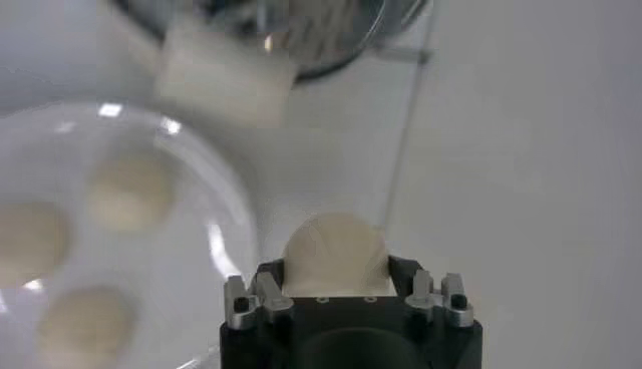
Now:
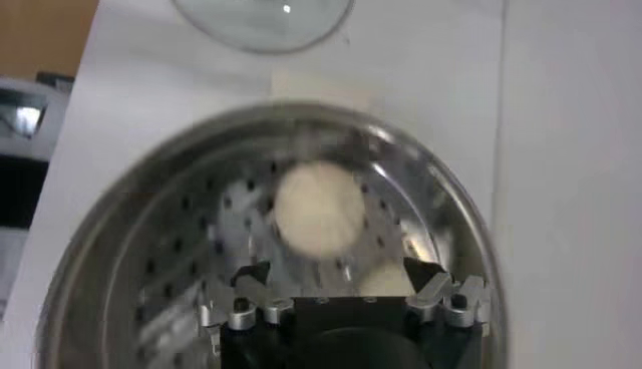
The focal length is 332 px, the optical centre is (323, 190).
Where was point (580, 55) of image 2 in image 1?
out of view
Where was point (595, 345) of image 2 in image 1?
[497, 133]
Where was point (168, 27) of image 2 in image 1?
out of view
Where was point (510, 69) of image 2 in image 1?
out of view
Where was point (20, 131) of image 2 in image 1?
out of view
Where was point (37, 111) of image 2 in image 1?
out of view
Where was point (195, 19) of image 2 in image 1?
out of view
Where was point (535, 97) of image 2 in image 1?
out of view
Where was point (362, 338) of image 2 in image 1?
on the gripper
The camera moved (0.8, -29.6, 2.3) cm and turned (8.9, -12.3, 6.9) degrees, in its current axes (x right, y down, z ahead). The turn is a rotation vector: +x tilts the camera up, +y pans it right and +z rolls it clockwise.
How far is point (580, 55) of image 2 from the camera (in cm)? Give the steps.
Match in image 1: out of view, so can't triangulate
Depth ≈ 57.8 cm
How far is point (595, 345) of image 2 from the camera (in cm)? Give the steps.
Match in image 1: (497, 133)
Lens distortion: small
Corrected for the turn = (497, 133) rotated by (-8.9, 12.3, -6.9) degrees = (589, 153)
Disparity in y = 153 − 345 = -192 px
Pixels from centre = 153 − 190 = -37 px
Depth = (focal length × move down − pixels from centre × move ahead) / disparity = (332 × (-29.6) − (-37) × 2.3) / (-192) = (-9827.2 − (-85.1)) / (-192) = -9742.1 / (-192) = 50.7 cm
